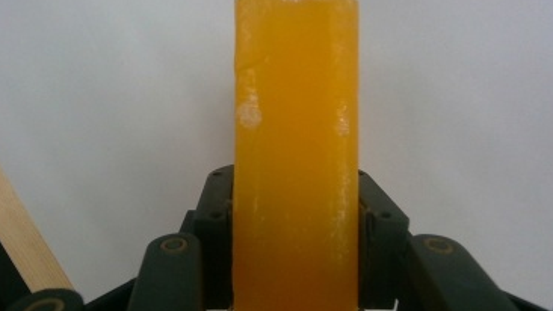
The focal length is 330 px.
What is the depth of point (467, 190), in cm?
14.4
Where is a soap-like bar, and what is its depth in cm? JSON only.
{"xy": [295, 269], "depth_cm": 7.7}
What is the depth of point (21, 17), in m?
0.15
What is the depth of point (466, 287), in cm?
5.7
